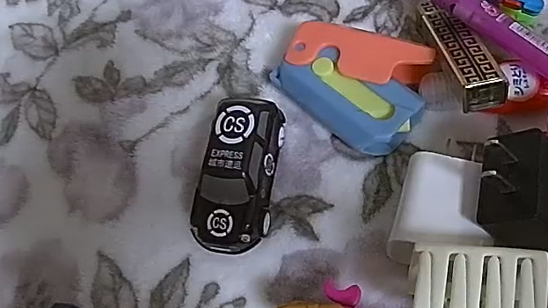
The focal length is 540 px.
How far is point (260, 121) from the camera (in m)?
0.235
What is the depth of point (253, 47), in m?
0.281
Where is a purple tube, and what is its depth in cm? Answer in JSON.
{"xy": [468, 7], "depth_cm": 23.9}
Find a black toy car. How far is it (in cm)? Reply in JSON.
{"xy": [233, 187], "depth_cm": 22.4}
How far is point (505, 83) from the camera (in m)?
0.215
